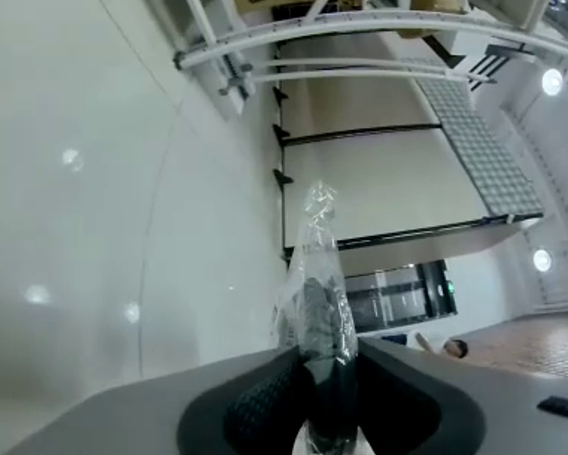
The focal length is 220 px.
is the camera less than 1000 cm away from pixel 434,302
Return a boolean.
true
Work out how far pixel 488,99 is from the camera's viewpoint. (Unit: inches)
Roughly 147.4 in.
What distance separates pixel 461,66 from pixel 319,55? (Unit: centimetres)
Best guess: 264.6 cm.
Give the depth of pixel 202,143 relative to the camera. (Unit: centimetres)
Approximately 61.8 cm.
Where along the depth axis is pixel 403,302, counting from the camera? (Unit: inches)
Depth: 194.0 in.
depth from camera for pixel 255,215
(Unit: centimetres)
Roughly 98.5 cm.
